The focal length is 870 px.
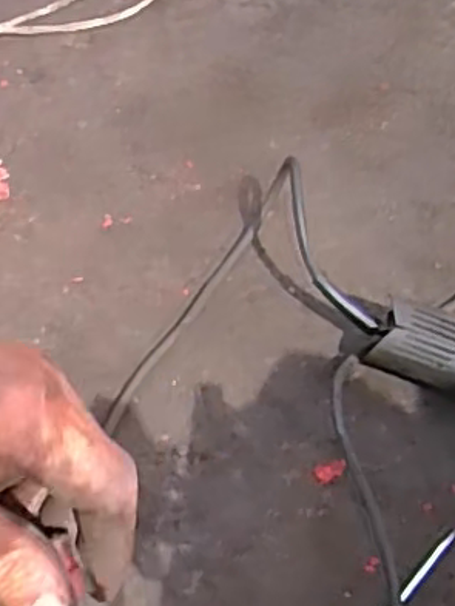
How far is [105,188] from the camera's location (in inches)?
31.59

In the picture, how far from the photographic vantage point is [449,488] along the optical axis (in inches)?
26.82

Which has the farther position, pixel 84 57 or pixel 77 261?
pixel 84 57

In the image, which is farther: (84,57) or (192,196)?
(84,57)

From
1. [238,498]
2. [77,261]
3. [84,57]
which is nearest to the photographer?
[238,498]

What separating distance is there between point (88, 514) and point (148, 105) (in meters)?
0.658

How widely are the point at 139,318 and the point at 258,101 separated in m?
0.283

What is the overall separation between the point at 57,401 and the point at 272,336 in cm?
49.2

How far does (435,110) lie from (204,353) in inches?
14.54

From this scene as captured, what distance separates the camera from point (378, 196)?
2.698 ft

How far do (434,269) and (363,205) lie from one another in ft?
0.290

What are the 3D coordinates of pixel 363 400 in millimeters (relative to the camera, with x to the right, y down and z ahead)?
(109, 78, 713)

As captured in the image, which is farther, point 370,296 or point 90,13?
point 90,13

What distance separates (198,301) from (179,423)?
11.3 cm

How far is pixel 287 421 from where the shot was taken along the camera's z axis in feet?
2.300

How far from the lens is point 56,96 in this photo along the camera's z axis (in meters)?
0.874

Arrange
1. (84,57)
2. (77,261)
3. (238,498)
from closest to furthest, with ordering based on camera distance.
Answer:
(238,498) < (77,261) < (84,57)

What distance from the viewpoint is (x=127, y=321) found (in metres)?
0.735

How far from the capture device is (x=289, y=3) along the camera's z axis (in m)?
0.985

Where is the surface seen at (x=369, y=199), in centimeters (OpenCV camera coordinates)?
(13.2, -9.7, 81.8)

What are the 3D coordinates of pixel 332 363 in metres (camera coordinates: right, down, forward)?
(0.085, 0.049, 0.718)

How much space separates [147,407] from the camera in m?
0.697

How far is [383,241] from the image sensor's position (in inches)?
31.28
